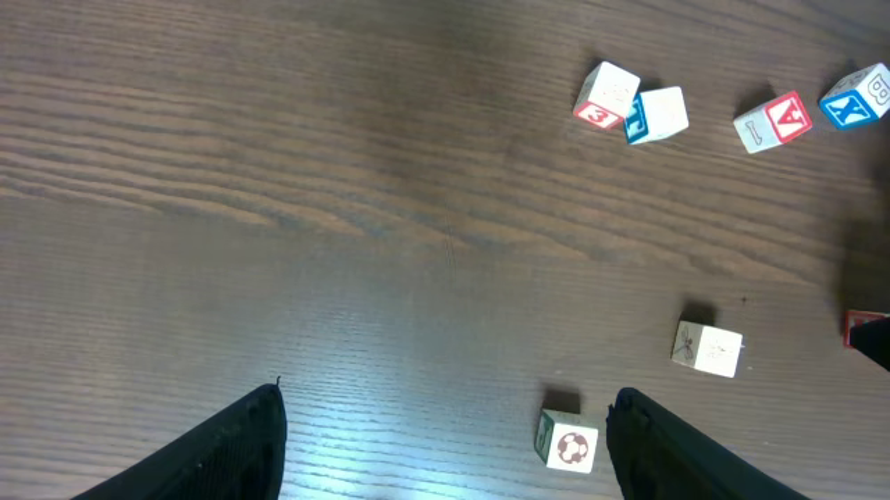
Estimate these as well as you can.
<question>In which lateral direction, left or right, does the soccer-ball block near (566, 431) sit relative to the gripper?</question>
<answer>right</answer>
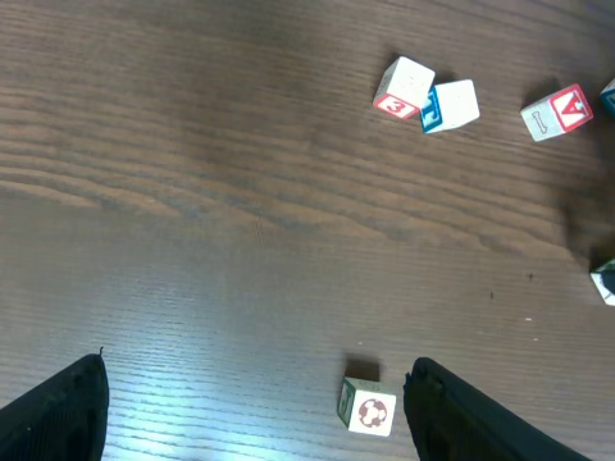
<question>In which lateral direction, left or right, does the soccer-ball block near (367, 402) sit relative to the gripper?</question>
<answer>right</answer>
